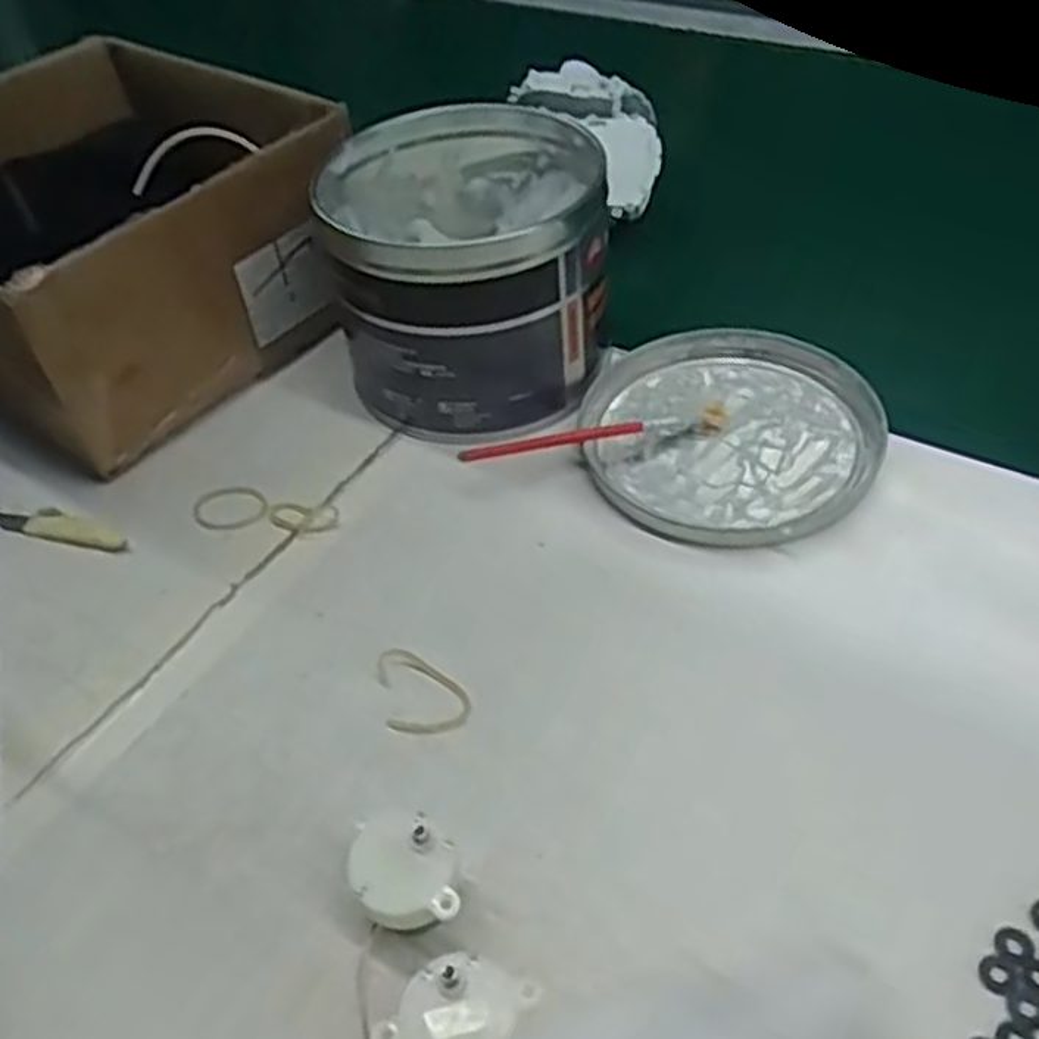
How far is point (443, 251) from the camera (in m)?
0.41
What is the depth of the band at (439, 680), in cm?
36.0
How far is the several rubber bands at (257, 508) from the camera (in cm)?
43.5
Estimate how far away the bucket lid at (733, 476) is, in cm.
44.4
